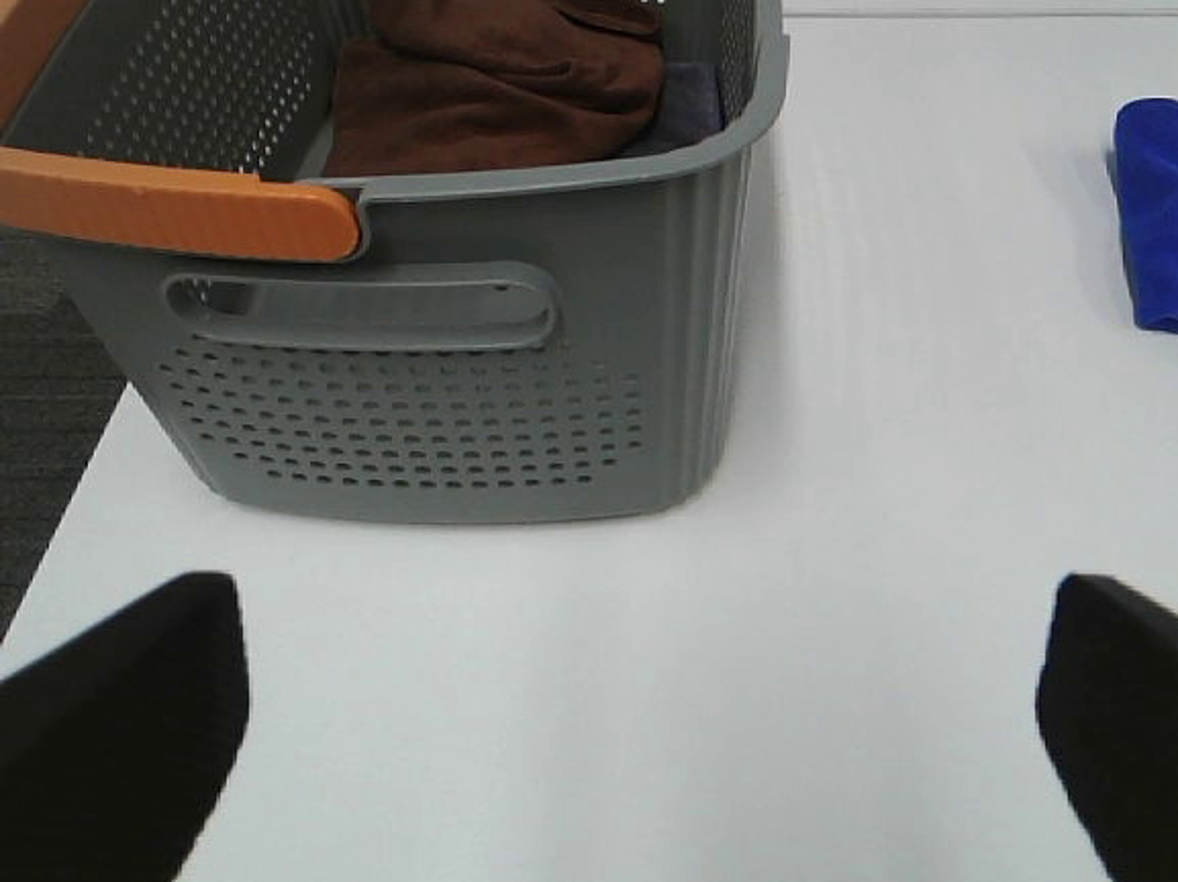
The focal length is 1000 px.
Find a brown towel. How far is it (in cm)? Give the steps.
Pixel: (499, 66)
Opposite edges: (341, 55), (662, 55)
Span in the image = 662 - 341 = 321 px
True span ~ 18.5 cm
Distance = focal length * true span / span in the image = 1000 * 18.5 / 321 = 57.6 cm
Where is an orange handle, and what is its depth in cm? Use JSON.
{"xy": [172, 209], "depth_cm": 27.2}
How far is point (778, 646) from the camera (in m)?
0.385
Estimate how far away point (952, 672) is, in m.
0.376
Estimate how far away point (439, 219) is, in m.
0.278
